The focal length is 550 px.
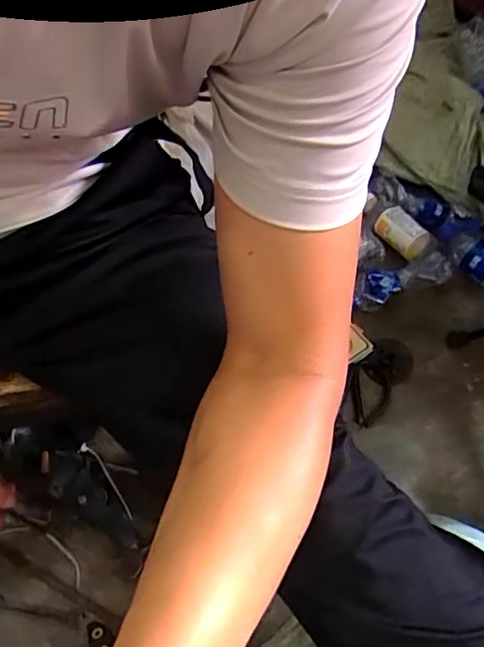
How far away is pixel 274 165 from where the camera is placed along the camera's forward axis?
0.26m

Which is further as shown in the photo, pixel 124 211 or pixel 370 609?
pixel 124 211

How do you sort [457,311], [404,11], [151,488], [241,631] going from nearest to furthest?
[404,11] < [241,631] < [151,488] < [457,311]

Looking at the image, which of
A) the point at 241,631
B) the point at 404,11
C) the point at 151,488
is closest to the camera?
the point at 404,11

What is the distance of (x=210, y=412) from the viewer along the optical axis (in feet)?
1.08

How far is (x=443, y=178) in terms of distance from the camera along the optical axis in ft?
3.22

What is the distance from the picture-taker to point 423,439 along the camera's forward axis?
76.4cm

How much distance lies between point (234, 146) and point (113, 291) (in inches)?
8.44

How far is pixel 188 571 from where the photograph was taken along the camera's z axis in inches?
10.23

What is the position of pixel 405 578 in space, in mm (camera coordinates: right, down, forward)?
(116, 180, 378)

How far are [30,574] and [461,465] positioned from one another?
57.6 centimetres

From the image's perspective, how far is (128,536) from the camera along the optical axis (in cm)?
66.6

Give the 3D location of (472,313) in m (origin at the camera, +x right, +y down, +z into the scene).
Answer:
(0.361, -0.015, 0.854)

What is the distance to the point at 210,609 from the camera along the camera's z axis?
0.831 feet

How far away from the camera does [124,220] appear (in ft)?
1.43

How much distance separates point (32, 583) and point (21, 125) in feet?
1.90

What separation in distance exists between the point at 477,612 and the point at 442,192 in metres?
0.76

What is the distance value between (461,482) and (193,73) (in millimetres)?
655

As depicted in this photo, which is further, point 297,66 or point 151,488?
point 151,488

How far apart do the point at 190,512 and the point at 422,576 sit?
0.655 feet

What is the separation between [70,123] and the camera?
0.28 m

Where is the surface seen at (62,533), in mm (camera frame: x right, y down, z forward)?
(-224, 262, 684)

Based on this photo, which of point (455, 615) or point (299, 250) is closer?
point (299, 250)
